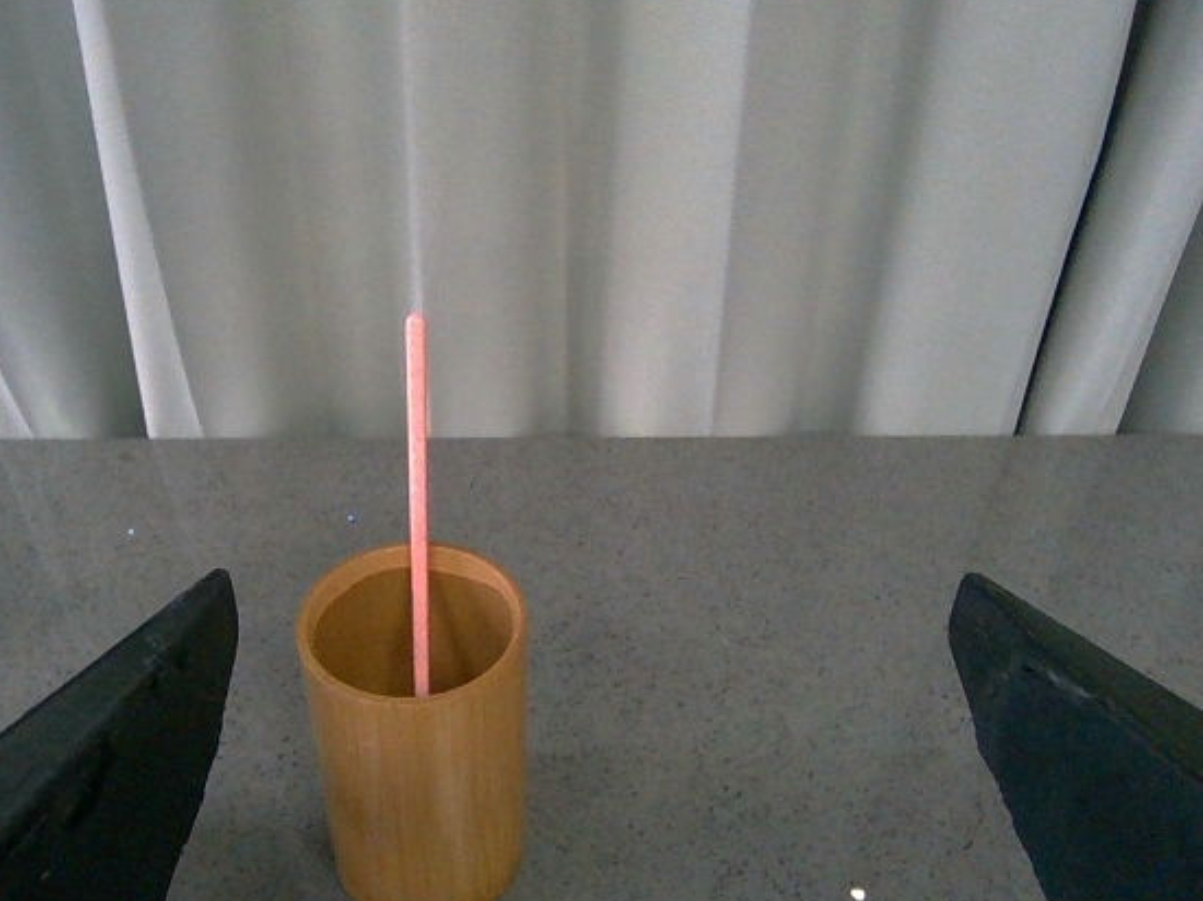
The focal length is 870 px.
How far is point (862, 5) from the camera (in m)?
0.518
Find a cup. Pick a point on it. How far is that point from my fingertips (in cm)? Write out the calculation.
Where the fingertips would meet: at (571, 595), depth ≈ 10.0 cm
Cup: at (423, 773), depth ≈ 29.3 cm
Ahead = object depth - fingertip depth = 29.3 - 10.0 = 19.3 cm
Right of the fingertips ≈ -3.5 cm
Down from the fingertips ≈ 10.3 cm
Straight-line distance = √(ahead² + right² + down²) = √(19.3² + (-3.5)² + 10.3²) = 22.2 cm
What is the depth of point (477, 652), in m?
0.352
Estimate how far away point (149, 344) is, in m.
0.613
